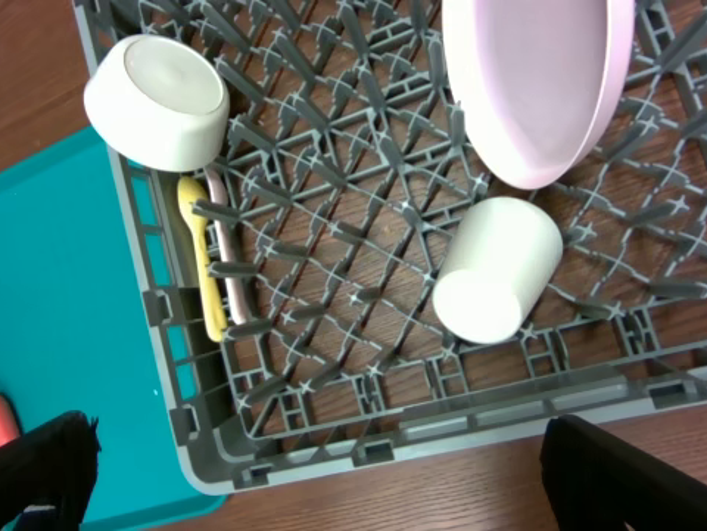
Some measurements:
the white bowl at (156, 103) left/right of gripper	left
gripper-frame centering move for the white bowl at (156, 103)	12.4 centimeters to the left, 3.1 centimeters up
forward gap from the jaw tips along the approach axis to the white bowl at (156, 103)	30.3 centimeters
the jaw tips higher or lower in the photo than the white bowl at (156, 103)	lower
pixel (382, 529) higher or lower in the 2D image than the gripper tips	lower
